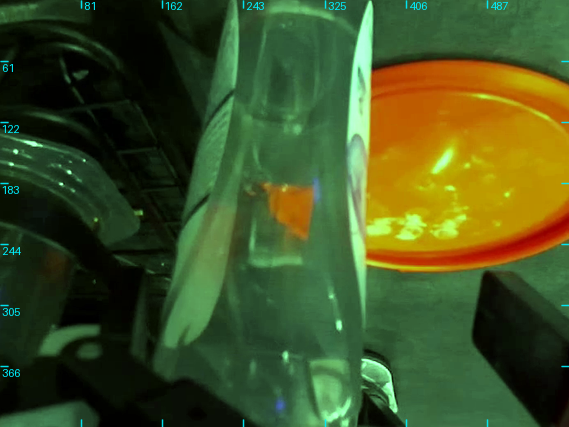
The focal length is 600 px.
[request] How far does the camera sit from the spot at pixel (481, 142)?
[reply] 11.4 inches.
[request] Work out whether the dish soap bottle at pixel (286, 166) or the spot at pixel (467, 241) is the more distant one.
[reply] The spot at pixel (467, 241).
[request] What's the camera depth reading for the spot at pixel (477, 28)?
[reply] 9.6 inches.
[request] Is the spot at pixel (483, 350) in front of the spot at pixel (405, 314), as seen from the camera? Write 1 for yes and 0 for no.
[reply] 1
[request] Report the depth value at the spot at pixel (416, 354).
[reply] 20.4 inches.
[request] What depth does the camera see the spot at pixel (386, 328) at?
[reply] 19.0 inches.
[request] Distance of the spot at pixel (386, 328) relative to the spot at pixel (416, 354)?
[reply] 2.1 inches.
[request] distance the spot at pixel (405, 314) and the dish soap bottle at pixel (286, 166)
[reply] 12.4 inches.
